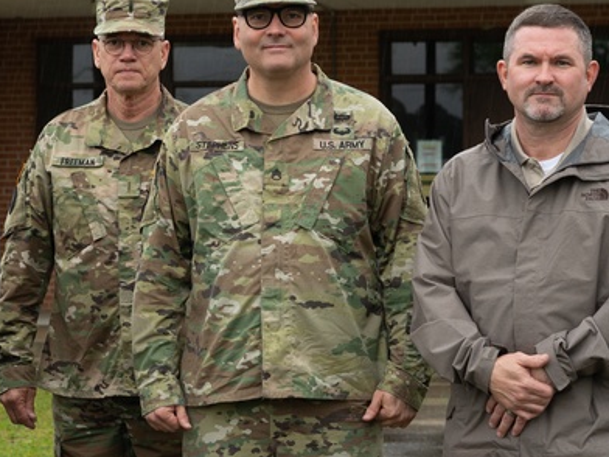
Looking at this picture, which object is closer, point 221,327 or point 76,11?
point 221,327

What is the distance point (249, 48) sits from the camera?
4.36m

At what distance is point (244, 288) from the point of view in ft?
14.0

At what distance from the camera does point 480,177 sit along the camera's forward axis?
164 inches

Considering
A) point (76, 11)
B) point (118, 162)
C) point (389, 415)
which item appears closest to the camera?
point (389, 415)

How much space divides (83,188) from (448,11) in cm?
1088

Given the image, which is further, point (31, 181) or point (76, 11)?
point (76, 11)

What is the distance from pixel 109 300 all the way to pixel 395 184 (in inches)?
44.4

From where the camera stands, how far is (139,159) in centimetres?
507

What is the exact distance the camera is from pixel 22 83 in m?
16.1

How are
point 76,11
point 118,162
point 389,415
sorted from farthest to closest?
1. point 76,11
2. point 118,162
3. point 389,415

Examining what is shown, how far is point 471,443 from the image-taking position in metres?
4.08

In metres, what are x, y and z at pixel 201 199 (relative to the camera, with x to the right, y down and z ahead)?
(-0.29, -0.08, 4.36)

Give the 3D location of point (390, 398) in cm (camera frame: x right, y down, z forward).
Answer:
(23, 45, 424)

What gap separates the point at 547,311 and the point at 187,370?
1.00 m

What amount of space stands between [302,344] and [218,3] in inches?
431

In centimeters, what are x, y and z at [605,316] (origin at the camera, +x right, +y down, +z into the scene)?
(72, 21, 392)

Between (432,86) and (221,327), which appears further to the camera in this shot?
(432,86)

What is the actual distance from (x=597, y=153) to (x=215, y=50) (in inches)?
474

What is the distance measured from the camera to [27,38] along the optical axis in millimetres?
16107

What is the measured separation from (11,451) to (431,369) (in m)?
5.39

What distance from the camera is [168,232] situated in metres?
4.41

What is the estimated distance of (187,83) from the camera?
1600cm
